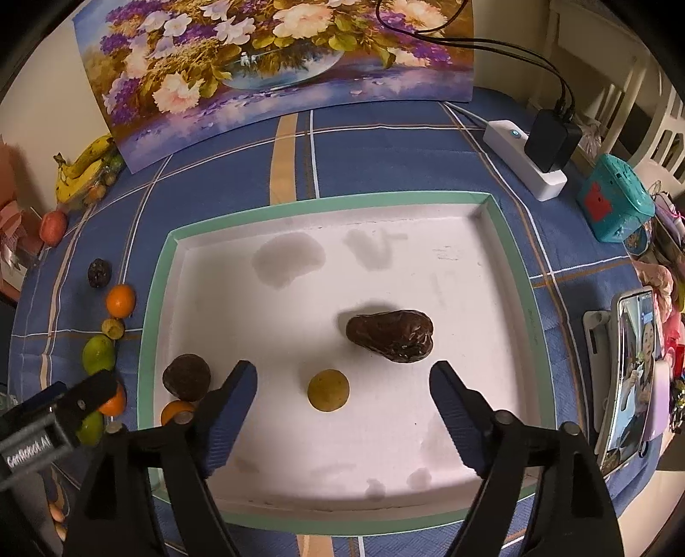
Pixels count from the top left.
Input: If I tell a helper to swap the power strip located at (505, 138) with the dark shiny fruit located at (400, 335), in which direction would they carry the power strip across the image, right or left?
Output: left
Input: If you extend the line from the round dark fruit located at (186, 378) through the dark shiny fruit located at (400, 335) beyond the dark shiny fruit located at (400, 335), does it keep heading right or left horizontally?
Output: right
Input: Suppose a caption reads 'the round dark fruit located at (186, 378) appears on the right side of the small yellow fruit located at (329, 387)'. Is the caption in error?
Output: yes
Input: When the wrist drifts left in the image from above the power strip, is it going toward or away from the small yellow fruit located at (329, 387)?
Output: toward
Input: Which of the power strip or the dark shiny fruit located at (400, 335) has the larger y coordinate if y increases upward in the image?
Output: the power strip
